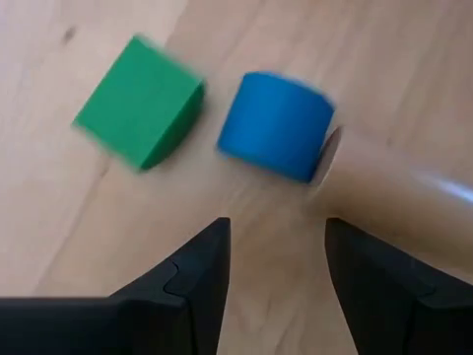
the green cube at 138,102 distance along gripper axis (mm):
9
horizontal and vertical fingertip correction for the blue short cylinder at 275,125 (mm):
left 1, then up 37
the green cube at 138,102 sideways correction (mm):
left 45
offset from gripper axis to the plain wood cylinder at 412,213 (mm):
right 39, then up 14
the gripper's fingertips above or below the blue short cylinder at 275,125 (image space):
below
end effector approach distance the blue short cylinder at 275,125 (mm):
5
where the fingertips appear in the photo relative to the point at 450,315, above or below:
above
